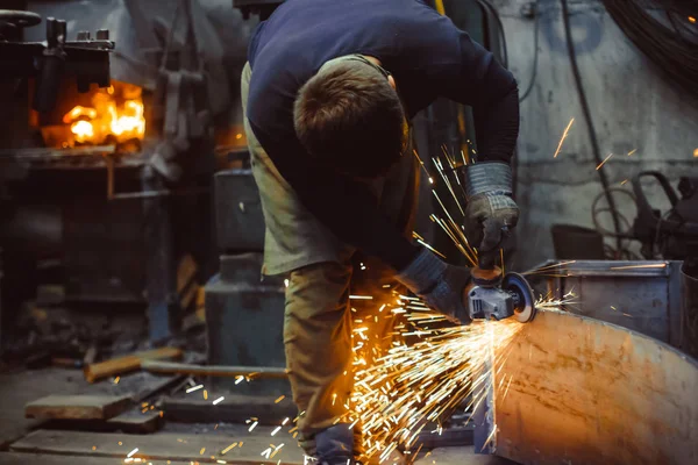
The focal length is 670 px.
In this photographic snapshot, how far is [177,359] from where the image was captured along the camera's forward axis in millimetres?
4109

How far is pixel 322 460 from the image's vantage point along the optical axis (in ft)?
7.26

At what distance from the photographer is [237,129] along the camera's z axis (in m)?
4.64

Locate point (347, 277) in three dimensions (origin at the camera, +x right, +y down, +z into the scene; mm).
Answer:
(-6, 152, 2281)

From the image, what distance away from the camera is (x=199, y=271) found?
5055mm

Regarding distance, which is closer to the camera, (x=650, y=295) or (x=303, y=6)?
(x=303, y=6)

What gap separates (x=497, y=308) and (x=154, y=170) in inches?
119

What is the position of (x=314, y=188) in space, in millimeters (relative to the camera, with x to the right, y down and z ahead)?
(-106, -134, 2066)

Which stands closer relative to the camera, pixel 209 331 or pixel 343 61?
pixel 343 61

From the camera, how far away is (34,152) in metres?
4.63

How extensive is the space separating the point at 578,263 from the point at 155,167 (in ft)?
9.40

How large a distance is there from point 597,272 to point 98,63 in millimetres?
2022

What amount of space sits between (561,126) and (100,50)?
9.96 feet

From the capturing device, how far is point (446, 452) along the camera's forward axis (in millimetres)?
2588

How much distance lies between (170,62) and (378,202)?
267cm

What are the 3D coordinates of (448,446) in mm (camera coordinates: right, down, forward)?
(391, 843, 2641)

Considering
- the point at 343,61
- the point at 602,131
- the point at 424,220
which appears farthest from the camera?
the point at 602,131

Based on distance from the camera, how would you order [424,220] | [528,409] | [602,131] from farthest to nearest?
[602,131] > [424,220] > [528,409]

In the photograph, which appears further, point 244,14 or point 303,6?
point 244,14

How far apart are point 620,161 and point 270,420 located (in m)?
2.80

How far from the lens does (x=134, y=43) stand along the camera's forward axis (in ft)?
14.1

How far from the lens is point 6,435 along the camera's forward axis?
3.02 m

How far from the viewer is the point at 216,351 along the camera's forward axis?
3342 millimetres
